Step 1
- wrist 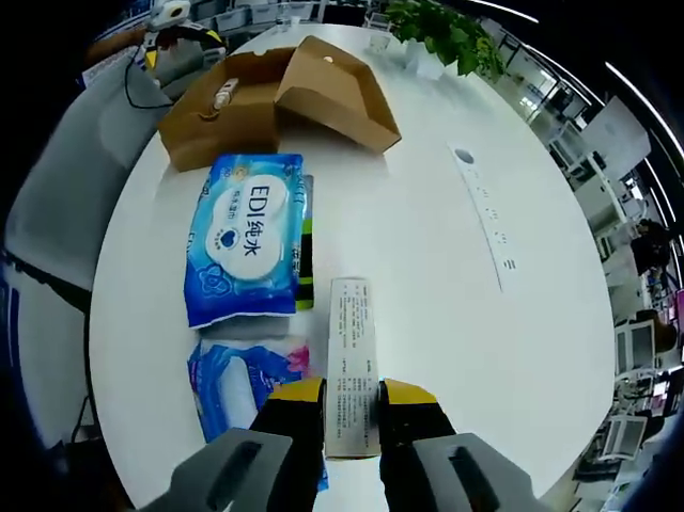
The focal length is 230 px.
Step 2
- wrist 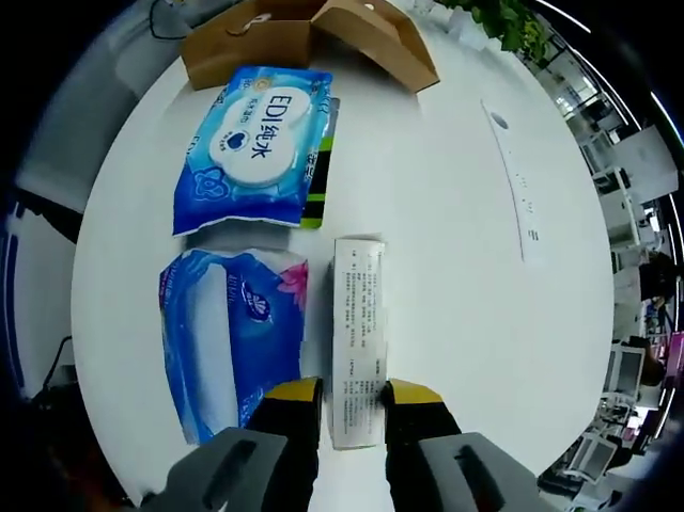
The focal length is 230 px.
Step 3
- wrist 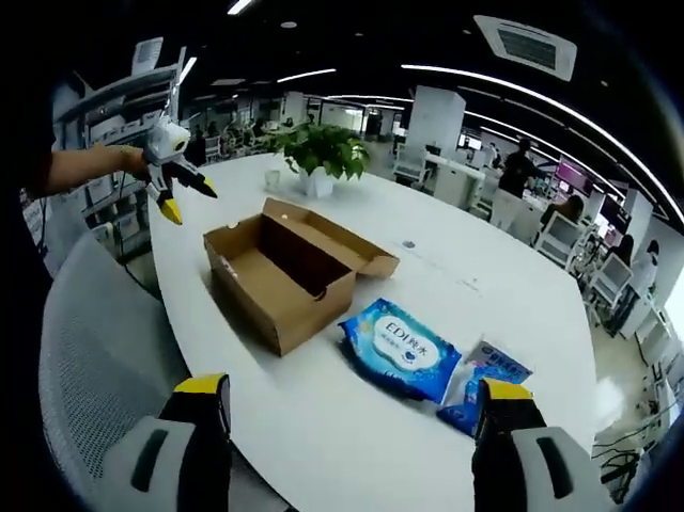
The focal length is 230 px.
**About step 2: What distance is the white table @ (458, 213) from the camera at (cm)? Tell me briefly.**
Maybe 20.5 centimetres.

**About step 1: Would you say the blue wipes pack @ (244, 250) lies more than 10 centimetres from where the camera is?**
Yes.

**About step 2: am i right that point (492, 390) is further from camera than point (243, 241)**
Yes.

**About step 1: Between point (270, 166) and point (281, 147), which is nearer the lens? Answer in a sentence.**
Pretty sure it's point (270, 166).

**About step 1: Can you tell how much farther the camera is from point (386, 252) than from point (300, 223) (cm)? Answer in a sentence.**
My estimate is 4.8 centimetres.

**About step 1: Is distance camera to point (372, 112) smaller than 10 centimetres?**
No.

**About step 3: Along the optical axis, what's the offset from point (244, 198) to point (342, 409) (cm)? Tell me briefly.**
Roughly -52.2 centimetres.

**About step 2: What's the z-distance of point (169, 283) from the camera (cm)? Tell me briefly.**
Around 9.5 centimetres.

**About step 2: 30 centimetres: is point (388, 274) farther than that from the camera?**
No.

